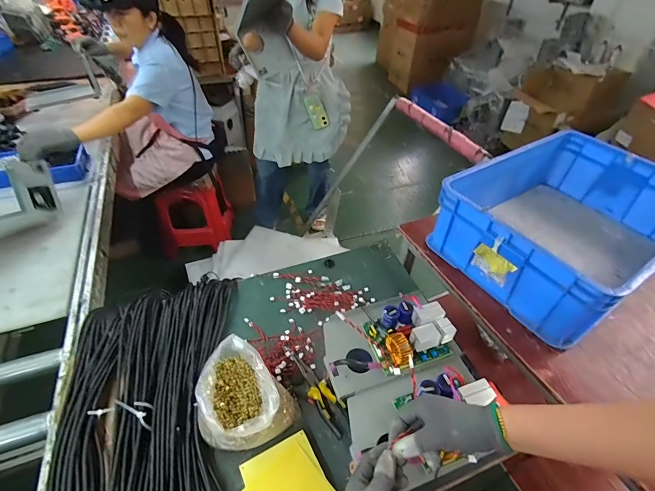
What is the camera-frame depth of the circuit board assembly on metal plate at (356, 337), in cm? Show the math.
Opposite edges: (323, 336), (429, 303)
True size parallel to the image plane: about 22.7 cm
Size in pixels = sqrt((429 - 323)^2 + (336 - 303)^2) = 111 px
Focal length: about 350 px
Distance = focal length * true size / size in pixels = 350 * 22.7 / 111 = 71.6 cm
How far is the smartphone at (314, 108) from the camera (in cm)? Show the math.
Opposite edges: (308, 92), (323, 128)
True size parallel to the image plane: about 18.4 cm
Size in pixels = sqrt((323 - 308)^2 + (128 - 92)^2) = 39 px
Distance = focal length * true size / size in pixels = 350 * 18.4 / 39 = 165.1 cm
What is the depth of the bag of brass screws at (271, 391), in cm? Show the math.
Opposite edges: (212, 352), (277, 436)
True size parallel to the image plane: about 19.4 cm
Size in pixels = sqrt((277 - 212)^2 + (436 - 352)^2) = 106 px
Distance = focal length * true size / size in pixels = 350 * 19.4 / 106 = 64.1 cm
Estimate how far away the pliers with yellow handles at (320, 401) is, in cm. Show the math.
Opposite edges: (289, 356), (343, 431)
True size parallel to the image plane: about 19.5 cm
Size in pixels = sqrt((343 - 289)^2 + (431 - 356)^2) = 92 px
Distance = focal length * true size / size in pixels = 350 * 19.5 / 92 = 74.2 cm
